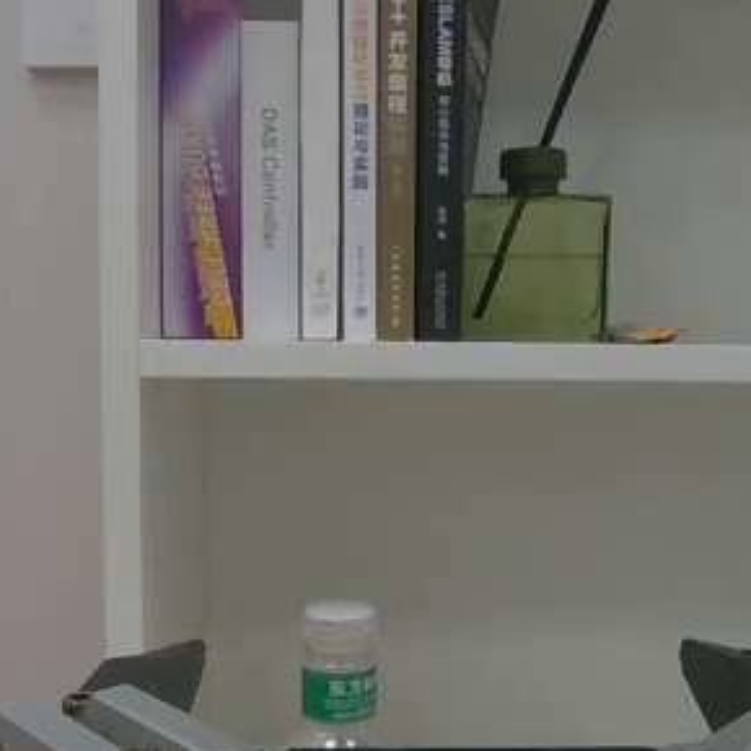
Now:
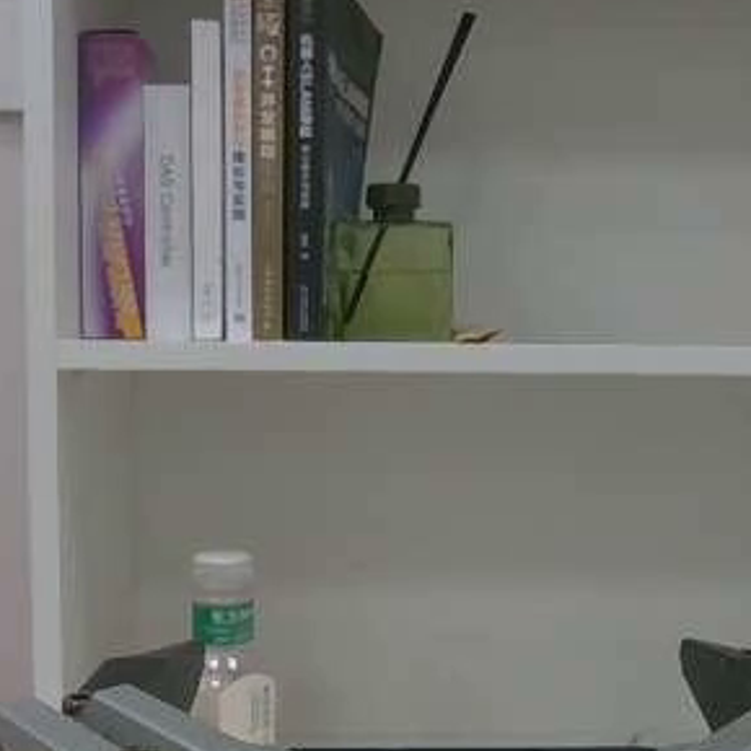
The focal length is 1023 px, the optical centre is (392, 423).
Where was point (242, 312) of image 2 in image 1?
[363, 304]
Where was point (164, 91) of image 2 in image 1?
[267, 29]
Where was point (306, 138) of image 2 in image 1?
[445, 87]
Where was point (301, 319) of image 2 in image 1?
[437, 314]
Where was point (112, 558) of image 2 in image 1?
[187, 603]
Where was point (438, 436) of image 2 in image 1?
[563, 453]
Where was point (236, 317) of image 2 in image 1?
[356, 311]
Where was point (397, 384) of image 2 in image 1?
[515, 392]
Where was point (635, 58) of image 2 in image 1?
out of view
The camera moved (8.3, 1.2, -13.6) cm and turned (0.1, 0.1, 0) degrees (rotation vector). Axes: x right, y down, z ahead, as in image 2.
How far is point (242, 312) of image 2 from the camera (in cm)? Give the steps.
Match in image 1: (363, 304)
Lens distortion: small
Corrected for the turn = (363, 304) rotated by (-0.1, -0.1, 0) degrees = (361, 306)
Disparity in x = 361 − 242 = 119 px
Pixels from centre = 361 − 392 = -31 px
Depth = (focal length × move right − pixels from centre × move ahead) ÷ disparity = (1023 × 8.3 − (-31) × (-13.6)) ÷ 119 = (8490.9 − 421.6) ÷ 119 = 8069.3 ÷ 119 = 67.8 cm
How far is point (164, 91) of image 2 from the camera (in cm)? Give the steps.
Match in image 1: (267, 29)
Lens distortion: small
Corrected for the turn = (267, 29) rotated by (-0.1, -0.1, 0) degrees = (265, 31)
Disparity in x = 265 − 164 = 101 px
Pixels from centre = 265 − 392 = -127 px
Depth = (focal length × move right − pixels from centre × move ahead) ÷ disparity = (1023 × 8.3 − (-127) × (-13.6)) ÷ 101 = (8490.9 − 1727.2) ÷ 101 = 6763.7 ÷ 101 = 67.0 cm
